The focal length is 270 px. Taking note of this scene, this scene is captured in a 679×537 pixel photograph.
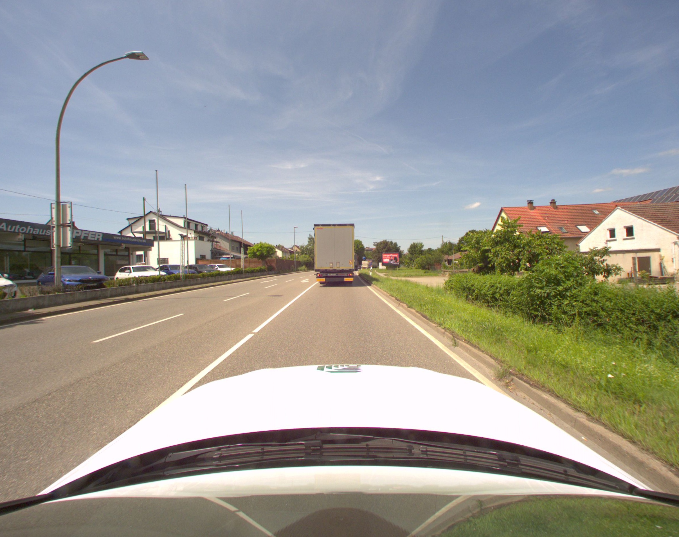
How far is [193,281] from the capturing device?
1908cm

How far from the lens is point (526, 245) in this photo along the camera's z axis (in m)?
11.2

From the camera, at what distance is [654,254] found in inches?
847

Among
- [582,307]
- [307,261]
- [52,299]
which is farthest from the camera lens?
[307,261]

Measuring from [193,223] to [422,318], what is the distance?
161 feet

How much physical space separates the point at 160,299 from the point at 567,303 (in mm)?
14994

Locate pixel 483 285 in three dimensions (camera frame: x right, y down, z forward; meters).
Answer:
(5.50, 0.64, 10.55)

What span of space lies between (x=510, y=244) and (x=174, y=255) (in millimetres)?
40251

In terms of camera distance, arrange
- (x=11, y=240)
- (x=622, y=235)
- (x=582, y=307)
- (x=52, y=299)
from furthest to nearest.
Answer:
(x=622, y=235)
(x=11, y=240)
(x=52, y=299)
(x=582, y=307)

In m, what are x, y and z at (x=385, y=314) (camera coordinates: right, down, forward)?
(1.32, 1.32, 7.98)

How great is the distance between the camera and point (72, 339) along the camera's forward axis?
18.7ft

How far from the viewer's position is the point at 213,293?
48.1ft

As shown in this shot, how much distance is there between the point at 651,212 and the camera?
23.0m

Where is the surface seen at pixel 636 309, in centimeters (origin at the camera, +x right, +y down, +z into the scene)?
(568, 77, 533)

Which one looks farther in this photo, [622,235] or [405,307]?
[622,235]

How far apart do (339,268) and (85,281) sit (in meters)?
12.9

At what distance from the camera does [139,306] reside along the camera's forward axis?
10.3 m

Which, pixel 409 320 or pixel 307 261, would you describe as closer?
pixel 409 320

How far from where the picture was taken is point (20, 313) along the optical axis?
27.5 ft

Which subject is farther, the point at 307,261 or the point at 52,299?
the point at 307,261

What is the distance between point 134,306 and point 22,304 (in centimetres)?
304

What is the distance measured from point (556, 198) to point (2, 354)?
5011 cm

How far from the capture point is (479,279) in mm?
11303
